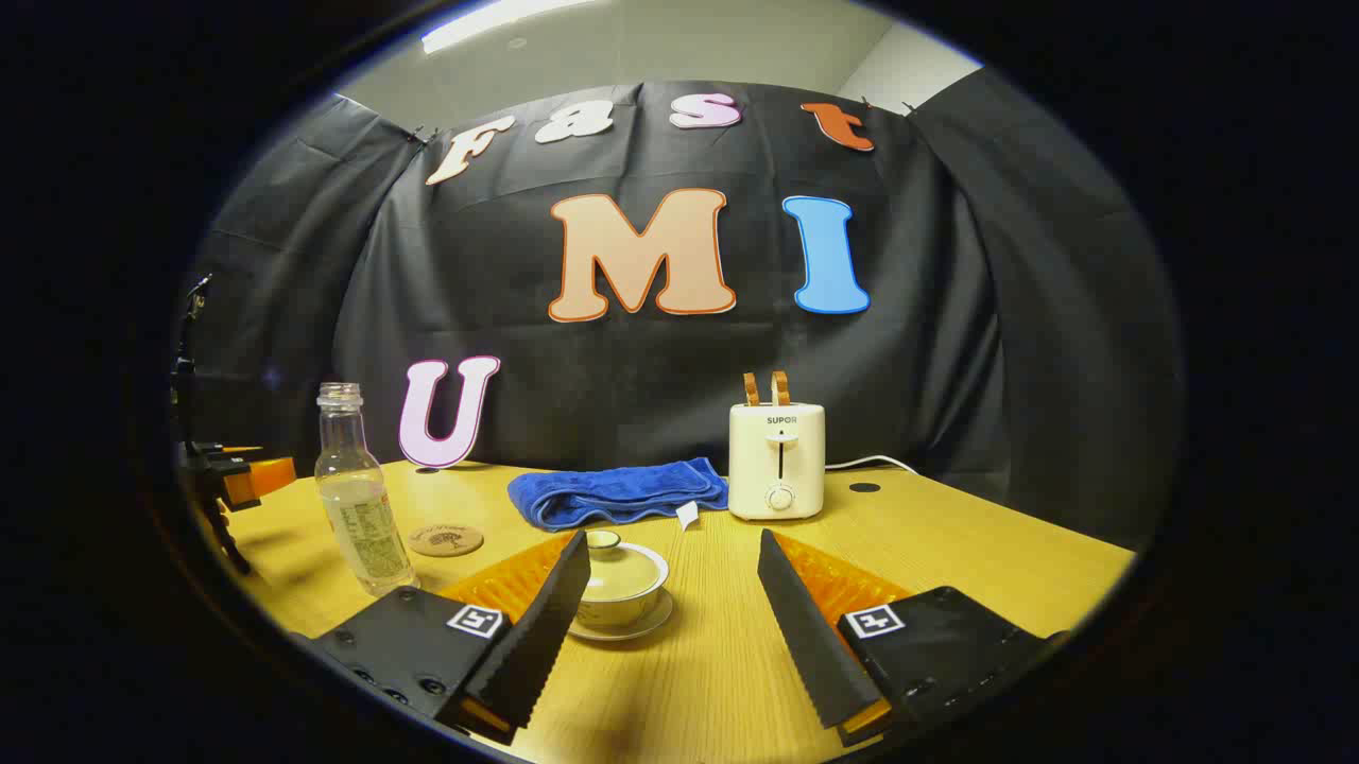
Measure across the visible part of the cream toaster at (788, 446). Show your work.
Physical size ≈ 13.3 cm
Edge pixels: (728, 446), (824, 446)
Apparent size = 824 - 728 = 96 px
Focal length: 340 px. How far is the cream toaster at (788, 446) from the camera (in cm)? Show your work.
Distance from the camera = focal length × physical size / apparent size = 340 × 13.3 / 96 = 47.1 cm
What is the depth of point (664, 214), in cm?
63.8
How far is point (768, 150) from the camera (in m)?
0.631
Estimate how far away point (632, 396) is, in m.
0.715
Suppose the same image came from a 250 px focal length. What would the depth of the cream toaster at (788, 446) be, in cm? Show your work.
Distance from the camera = focal length × physical size / apparent size = 250 × 13.3 / 96 = 34.6 cm
